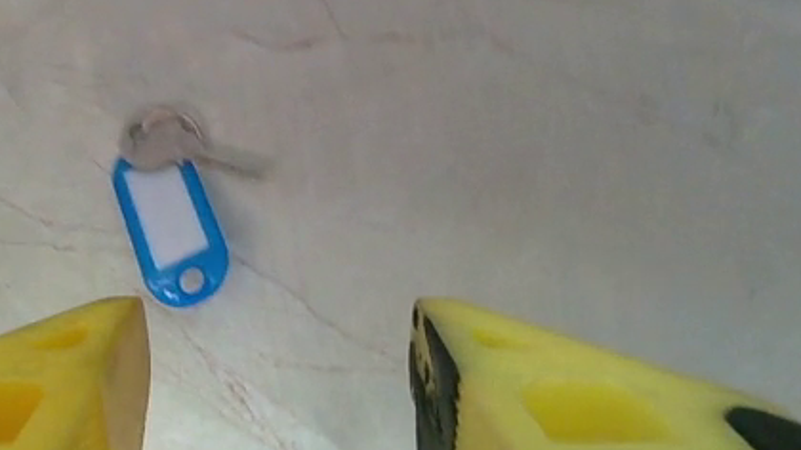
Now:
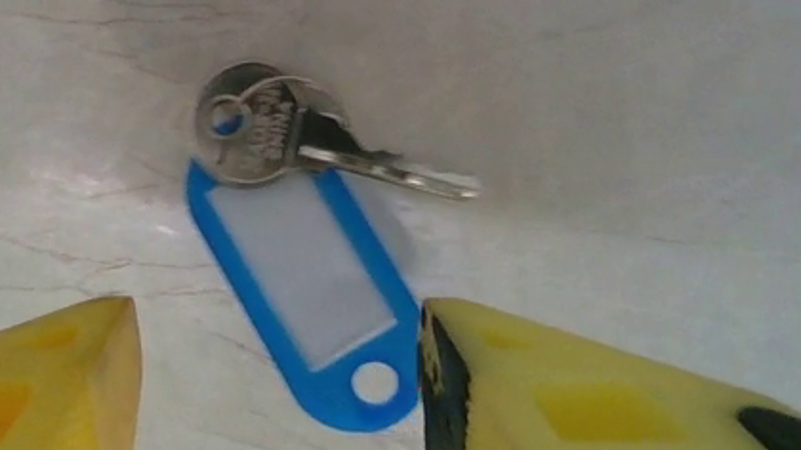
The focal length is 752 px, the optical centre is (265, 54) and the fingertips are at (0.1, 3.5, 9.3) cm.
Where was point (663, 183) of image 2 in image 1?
[373, 186]
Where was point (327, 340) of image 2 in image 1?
[170, 253]
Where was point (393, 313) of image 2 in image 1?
[208, 241]
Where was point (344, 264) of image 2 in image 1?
[187, 213]
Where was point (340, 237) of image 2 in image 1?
[188, 199]
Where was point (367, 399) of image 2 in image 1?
[185, 289]
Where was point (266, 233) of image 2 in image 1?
[149, 195]
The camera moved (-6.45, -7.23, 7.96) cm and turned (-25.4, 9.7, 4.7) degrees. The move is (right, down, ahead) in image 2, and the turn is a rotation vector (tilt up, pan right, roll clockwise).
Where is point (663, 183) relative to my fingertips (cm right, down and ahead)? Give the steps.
In image 1: (373, 186)
Lens distortion: small
With the camera's turn undone = (373, 186) rotated by (25.4, -9.7, -4.7) degrees = (240, -158)
Parallax in x = 240 − 663 = -423 px
Pixels from centre = 240 − 265 = -25 px
Depth = (focal length × move right − pixels from centre × move ahead) ÷ parallax = (752 × (-6.45) − (-25) × 7.96) ÷ (-423) = (-4850.4 − (-199)) ÷ (-423) = -4651.4 ÷ (-423) = 11.0 cm
Right of the camera = (x − centre x) × depth ÷ focal length = (663 − 265) × 11.0 ÷ 752 = 5.8 cm
Down from the camera = (y − centre y) × depth ÷ focal length = (183 − 54) × 11.0 ÷ 752 = 1.9 cm
Offset = (right, down, depth) − fingertips = (5.8, 1.9, 11.0) − (0.1, 3.5, 9.3) = (5.7, -1.6, 1.7) cm
Would the fingertips close on that exact spot? no
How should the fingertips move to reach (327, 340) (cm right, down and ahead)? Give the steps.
In image 1: (170, 253)
Lens distortion: small
With the camera's turn undone = (170, 253) rotated by (25.4, -9.7, -4.7) degrees = (41, -73)
Parallax in y = -73 − 340 = -413 px
Pixels from centre = -73 − 54 = -127 px
Depth = (focal length × move down − pixels from centre × move ahead) ÷ parallax = (752 × (-7.23) − (-127) × 7.96) ÷ (-413) = (-5436.96 − (-1010.92)) ÷ (-413) = -4426.04 ÷ (-413) = 10.7 cm
Right of the camera = (x − centre x) × depth ÷ focal length = (327 − 265) × 10.7 ÷ 752 = 0.9 cm
Down from the camera = (y − centre y) × depth ÷ focal length = (340 − 54) × 10.7 ÷ 752 = 4.1 cm
Offset = (right, down, depth) − fingertips = (0.9, 4.1, 10.7) − (0.1, 3.5, 9.3) = (0.8, 0.6, 1.4) cm
Would the fingertips close on that exact spot? maybe
